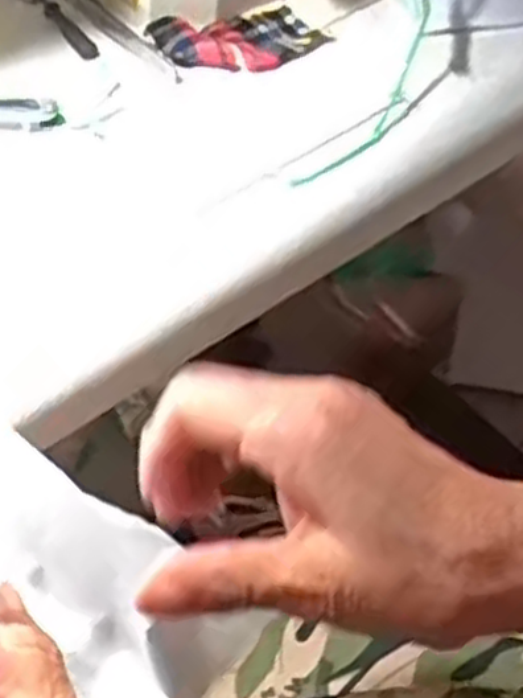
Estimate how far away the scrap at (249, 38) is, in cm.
49.3
